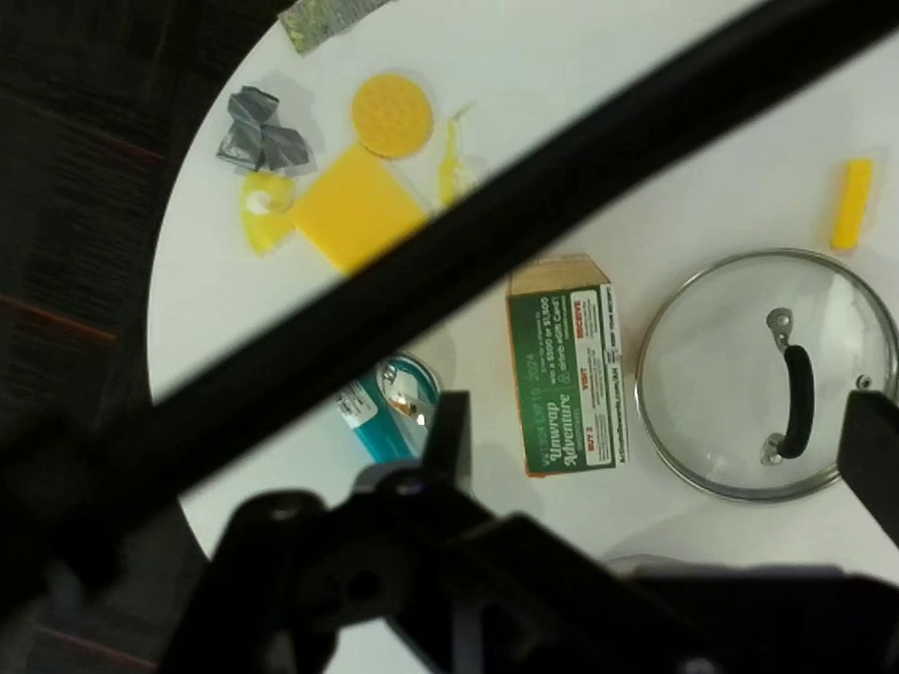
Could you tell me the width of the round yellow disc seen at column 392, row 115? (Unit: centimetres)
Roughly 4.8 cm.
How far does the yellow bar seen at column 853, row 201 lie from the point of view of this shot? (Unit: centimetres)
Roughly 41.2 cm.
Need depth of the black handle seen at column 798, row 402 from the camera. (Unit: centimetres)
Roughly 37.9 cm.
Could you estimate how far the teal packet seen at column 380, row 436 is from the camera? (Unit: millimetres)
Roughly 429 mm.
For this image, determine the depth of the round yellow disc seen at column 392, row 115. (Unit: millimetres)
Roughly 406 mm.
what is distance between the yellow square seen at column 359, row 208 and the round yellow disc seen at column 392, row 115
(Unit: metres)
Roughly 0.059 m.
